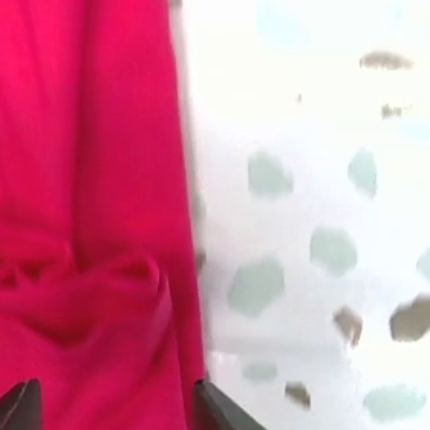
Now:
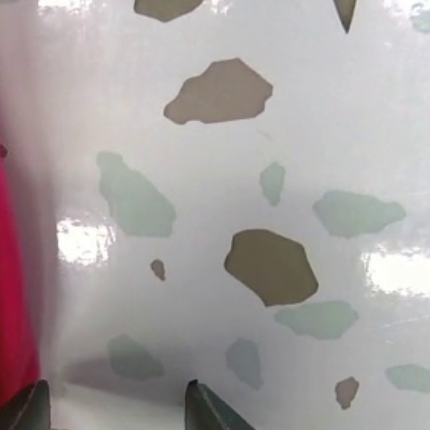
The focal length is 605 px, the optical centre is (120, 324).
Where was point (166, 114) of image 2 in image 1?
out of view
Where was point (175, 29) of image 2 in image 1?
out of view
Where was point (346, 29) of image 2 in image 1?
out of view
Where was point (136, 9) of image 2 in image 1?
out of view
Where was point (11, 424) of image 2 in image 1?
on the gripper
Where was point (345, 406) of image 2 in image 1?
out of view
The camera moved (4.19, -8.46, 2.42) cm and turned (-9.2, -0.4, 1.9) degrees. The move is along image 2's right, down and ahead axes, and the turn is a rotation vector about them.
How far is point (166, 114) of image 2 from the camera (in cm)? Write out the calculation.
In image 1: out of view, so can't triangulate
Estimated depth ≈ 12.3 cm
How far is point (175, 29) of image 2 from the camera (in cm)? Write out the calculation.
In image 1: out of view, so can't triangulate
Estimated depth ≈ 11.6 cm
